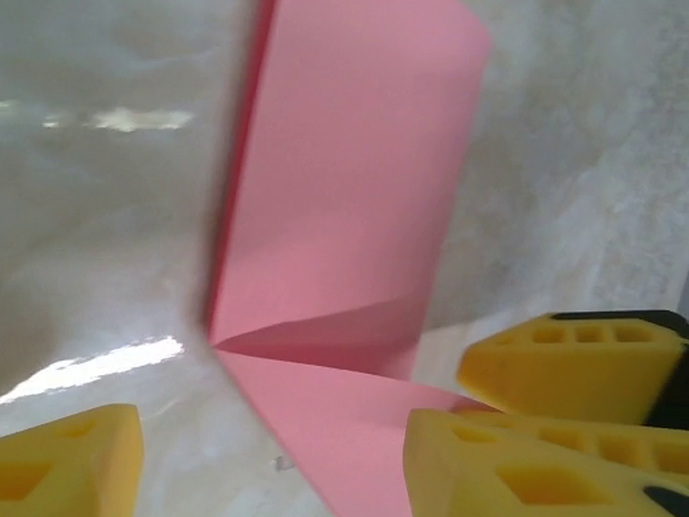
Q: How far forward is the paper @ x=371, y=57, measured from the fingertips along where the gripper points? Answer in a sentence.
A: The paper @ x=371, y=57 is 7.9 centimeters ahead.
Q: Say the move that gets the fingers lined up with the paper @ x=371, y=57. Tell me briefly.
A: Just 2.6 centimeters right and 5.5 centimeters up.
